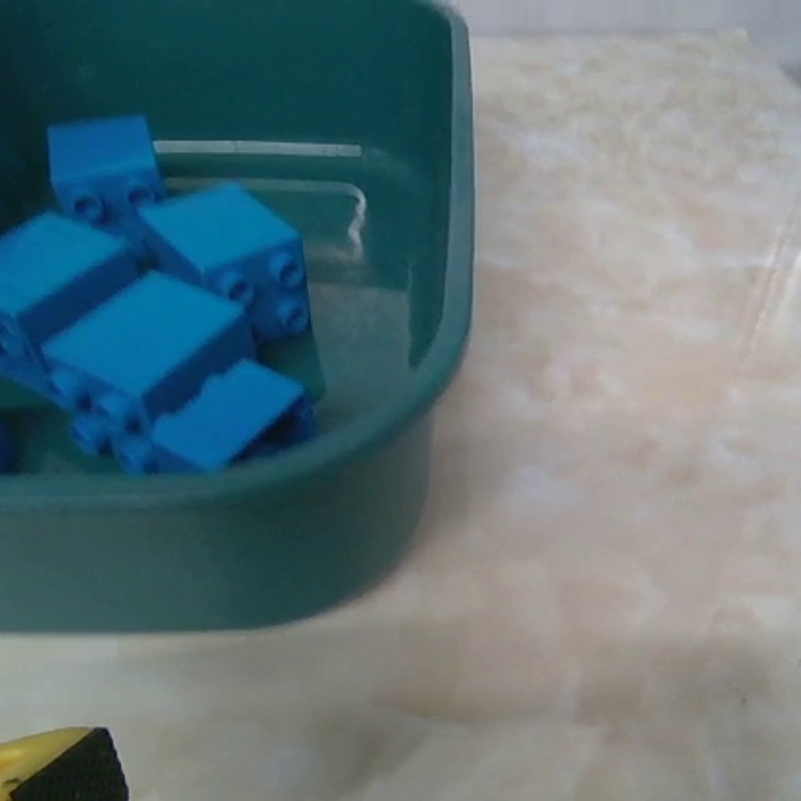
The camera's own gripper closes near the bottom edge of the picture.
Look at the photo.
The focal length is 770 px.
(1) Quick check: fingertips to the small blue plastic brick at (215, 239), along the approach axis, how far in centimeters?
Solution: 15.5 cm
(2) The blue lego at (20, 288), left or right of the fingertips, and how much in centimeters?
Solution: 12.3 cm left
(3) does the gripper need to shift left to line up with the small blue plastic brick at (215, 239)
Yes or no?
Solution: yes
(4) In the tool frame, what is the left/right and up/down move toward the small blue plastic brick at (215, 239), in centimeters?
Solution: 7.8 cm left and 3.9 cm up
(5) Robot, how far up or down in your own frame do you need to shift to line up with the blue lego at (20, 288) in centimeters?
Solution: 3.1 cm up
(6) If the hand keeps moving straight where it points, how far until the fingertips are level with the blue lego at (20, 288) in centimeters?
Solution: 13.2 cm
